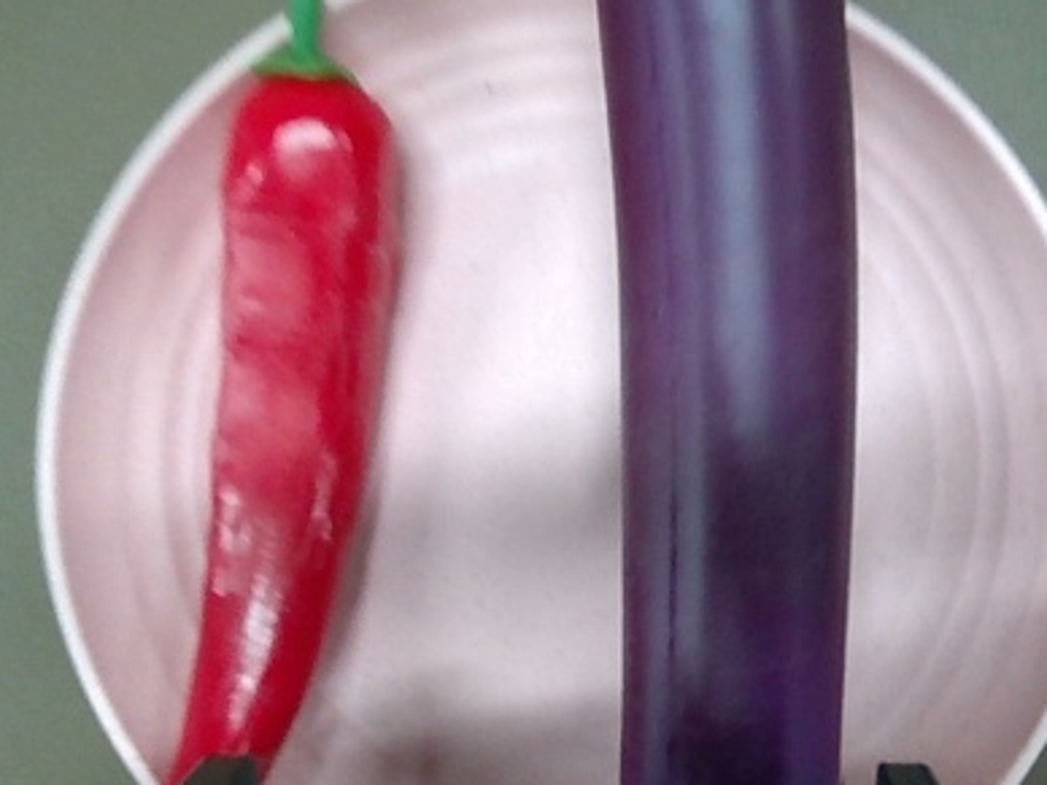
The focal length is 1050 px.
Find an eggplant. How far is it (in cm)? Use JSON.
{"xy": [732, 403], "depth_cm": 16.0}
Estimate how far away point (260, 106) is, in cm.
18.7
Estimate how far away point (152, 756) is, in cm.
19.7
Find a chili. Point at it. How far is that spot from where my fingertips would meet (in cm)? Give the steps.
Where the fingertips would meet: at (571, 782), depth ~ 16.4 cm
Chili: at (292, 419), depth ~ 19.3 cm
Ahead = object depth - fingertip depth = 19.3 - 16.4 = 2.9 cm
Right of the fingertips ~ -5.3 cm
Down from the fingertips ~ -5.6 cm
Straight-line distance = sqrt(ahead**2 + right**2 + down**2) = sqrt(2.9**2 + (-5.3)**2 + (-5.6)**2) = 8.2 cm
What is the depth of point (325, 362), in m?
0.194
